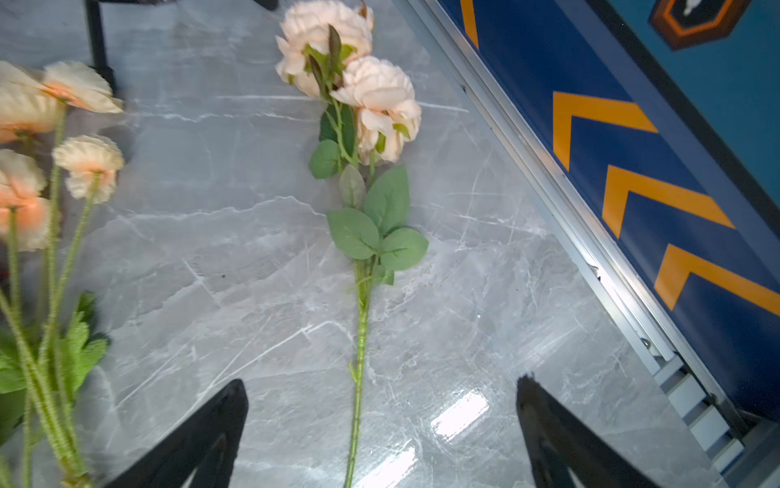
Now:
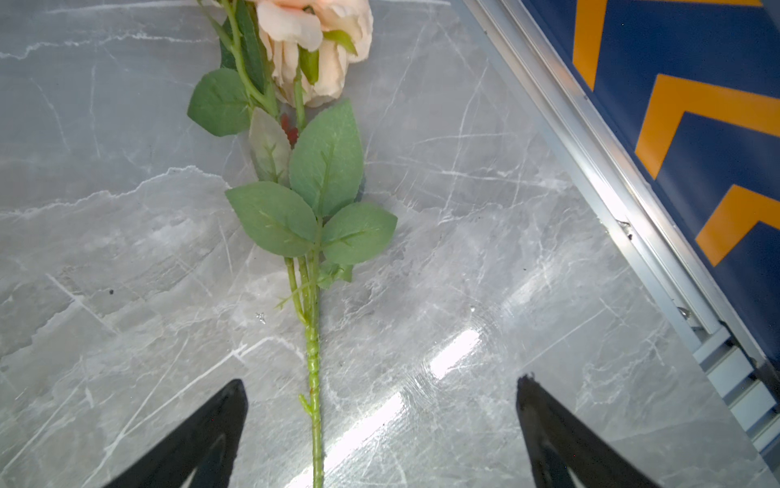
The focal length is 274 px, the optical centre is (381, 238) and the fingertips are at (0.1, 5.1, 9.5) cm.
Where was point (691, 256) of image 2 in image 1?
[651, 299]
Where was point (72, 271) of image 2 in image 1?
[199, 258]
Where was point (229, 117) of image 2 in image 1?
[325, 168]
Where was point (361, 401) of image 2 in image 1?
[392, 379]
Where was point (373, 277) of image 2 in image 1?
[407, 284]
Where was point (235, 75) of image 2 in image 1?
[334, 144]
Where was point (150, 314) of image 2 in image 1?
[247, 294]
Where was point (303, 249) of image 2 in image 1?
[368, 253]
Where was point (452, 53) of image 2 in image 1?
[468, 141]
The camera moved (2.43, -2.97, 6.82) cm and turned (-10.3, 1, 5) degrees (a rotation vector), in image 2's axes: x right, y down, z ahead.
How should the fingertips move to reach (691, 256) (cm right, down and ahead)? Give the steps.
Same point in image 1: (651, 299)
Lens distortion: small
With the camera's turn undone = (651, 299) rotated by (10.3, -1, -5) degrees = (640, 226)
Parallax in x = 640 - 691 = -51 px
Pixels from centre = 640 - 381 = 259 px
Depth = (focal length * move right - pixels from centre * move ahead) / parallax = (274 * 2.43 - 259 * 6.82) / (-51) = (665.82 - 1766.38) / (-51) = -1100.56 / (-51) = 21.6 cm
Right of the camera: about 24.6 cm
Down from the camera: about 1.4 cm
Offset = (right, down, depth) - fingertips = (24.6, 1.4, 21.6) - (0.1, 5.1, 9.5) = (24.5, -3.7, 12.1) cm
If I closed now, would that point be between the fingertips? no
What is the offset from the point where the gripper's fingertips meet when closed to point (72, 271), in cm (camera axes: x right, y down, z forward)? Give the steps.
Same point in image 1: (199, 258)
Lens distortion: small
With the camera's turn undone = (199, 258) rotated by (10.3, -1, -5) degrees = (193, 225)
Parallax in x = 193 - 72 = 121 px
Pixels from centre = 193 - 381 = -188 px
Depth = (focal length * move right - pixels from centre * move ahead) / parallax = (274 * 2.43 - (-188) * 6.82) / 121 = (665.82 - (-1282.16)) / 121 = 1947.98 / 121 = 16.1 cm
Right of the camera: about -18.3 cm
Down from the camera: about 1.8 cm
Offset = (right, down, depth) - fingertips = (-18.3, 1.8, 16.1) - (0.1, 5.1, 9.5) = (-18.4, -3.3, 6.6) cm
If I closed now, would that point be between the fingertips? no
